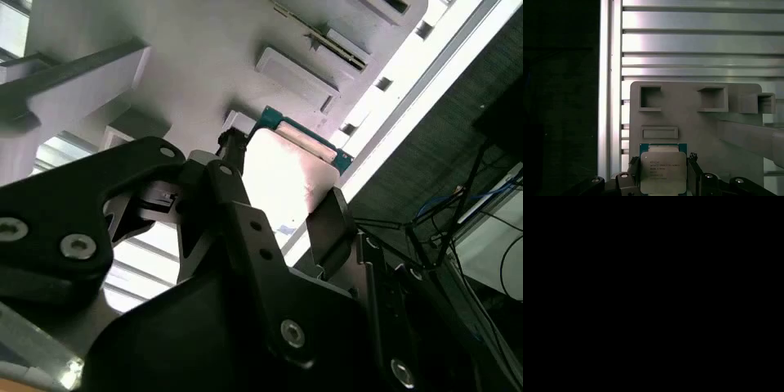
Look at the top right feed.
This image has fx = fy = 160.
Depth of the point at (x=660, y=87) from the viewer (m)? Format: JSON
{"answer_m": 0.223}
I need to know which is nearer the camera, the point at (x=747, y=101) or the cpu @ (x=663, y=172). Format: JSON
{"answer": "cpu @ (x=663, y=172)"}
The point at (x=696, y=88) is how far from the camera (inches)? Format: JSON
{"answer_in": 10.3}
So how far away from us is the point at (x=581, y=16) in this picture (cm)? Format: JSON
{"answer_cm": 111.9}
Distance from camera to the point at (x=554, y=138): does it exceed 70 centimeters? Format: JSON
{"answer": true}
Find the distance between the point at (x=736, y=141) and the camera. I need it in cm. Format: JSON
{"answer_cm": 20.6}
